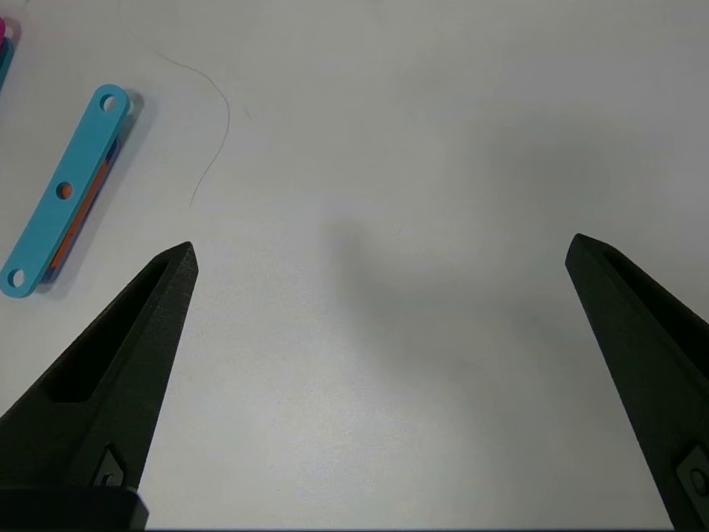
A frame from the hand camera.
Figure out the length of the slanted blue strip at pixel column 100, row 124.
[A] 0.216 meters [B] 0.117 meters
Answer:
[B] 0.117 meters
